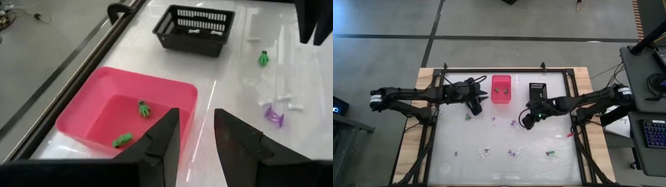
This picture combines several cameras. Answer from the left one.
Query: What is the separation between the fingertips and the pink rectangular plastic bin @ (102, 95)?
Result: About 29.8 centimeters.
